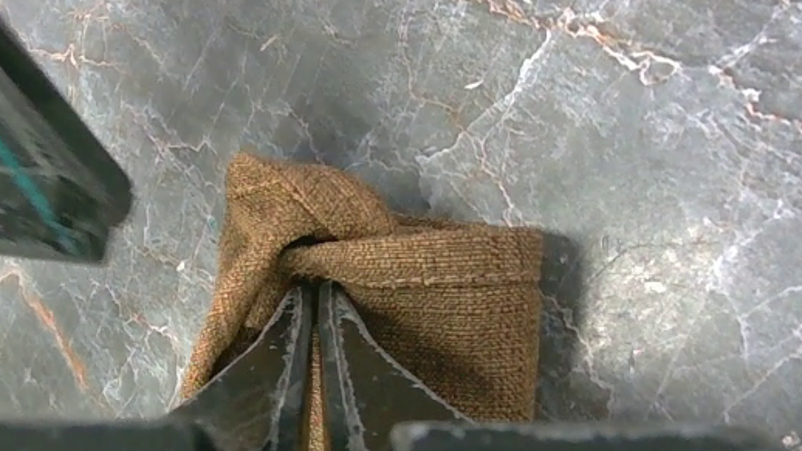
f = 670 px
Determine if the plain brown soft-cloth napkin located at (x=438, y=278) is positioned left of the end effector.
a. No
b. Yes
a. No
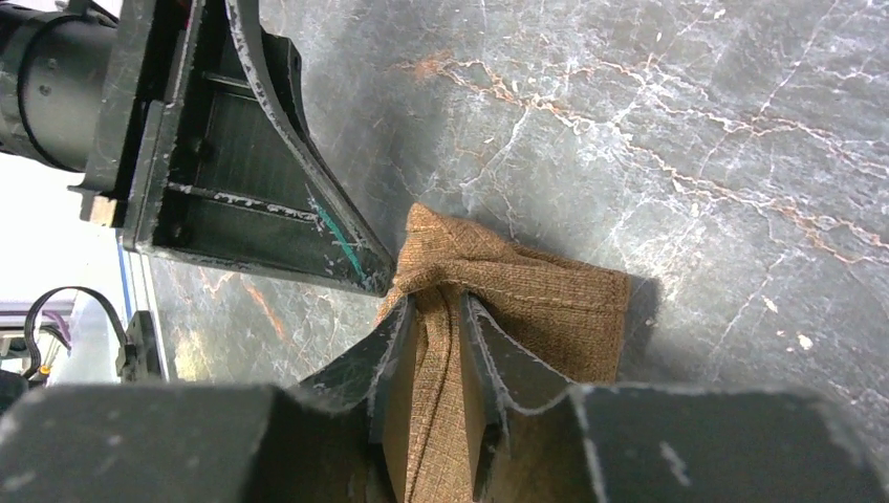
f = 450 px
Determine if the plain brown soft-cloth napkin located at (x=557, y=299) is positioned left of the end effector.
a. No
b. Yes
a. No
